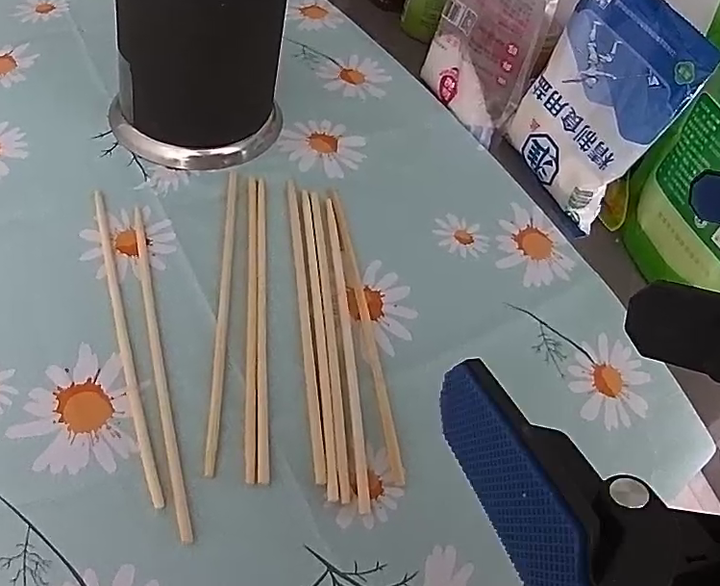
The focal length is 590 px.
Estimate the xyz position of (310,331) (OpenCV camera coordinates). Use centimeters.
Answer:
(-2.5, 2.0, 30.7)

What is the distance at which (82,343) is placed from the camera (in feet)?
0.886

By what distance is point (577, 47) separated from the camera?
382mm

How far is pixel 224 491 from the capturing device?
248 millimetres

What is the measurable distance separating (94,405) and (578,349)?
271 mm

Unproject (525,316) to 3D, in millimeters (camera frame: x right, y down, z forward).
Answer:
(101, 16, 353)

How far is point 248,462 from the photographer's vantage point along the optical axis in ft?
0.839

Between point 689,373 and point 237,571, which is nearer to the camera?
point 237,571

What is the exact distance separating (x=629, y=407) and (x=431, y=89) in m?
0.297

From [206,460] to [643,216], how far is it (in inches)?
13.38

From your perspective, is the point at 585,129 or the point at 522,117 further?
the point at 522,117

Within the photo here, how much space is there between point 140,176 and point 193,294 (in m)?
0.097

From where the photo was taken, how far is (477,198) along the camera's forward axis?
407 mm

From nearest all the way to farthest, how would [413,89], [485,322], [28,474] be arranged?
[28,474], [485,322], [413,89]

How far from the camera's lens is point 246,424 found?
0.267 meters

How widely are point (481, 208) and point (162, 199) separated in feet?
0.694

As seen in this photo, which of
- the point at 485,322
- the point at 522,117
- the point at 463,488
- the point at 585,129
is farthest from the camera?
the point at 522,117

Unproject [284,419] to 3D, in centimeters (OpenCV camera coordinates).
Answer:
(-3.4, 6.0, 27.6)

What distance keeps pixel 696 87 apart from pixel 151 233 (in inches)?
13.88

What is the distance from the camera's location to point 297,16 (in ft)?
1.678

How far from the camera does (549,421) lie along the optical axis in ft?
1.022

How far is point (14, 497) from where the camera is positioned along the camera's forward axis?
216mm
